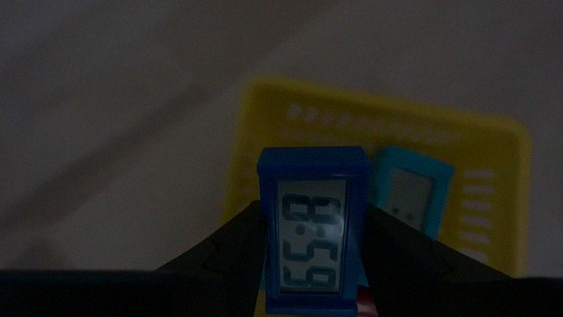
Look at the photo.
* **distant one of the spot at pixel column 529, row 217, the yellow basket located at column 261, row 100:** The spot at pixel column 529, row 217.
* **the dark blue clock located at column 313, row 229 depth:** 9.3 cm.
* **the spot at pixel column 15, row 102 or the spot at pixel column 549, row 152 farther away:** The spot at pixel column 549, row 152.
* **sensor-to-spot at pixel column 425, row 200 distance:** 13.2 cm.
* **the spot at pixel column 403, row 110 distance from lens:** 10.6 cm.
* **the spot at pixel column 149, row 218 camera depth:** 14.4 cm.
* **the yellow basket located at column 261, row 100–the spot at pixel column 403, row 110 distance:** 5.2 cm.
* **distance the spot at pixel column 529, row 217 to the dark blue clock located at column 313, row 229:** 15.6 cm.
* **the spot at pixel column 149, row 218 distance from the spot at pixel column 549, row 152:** 23.2 cm.
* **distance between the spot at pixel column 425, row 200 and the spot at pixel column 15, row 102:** 20.0 cm.
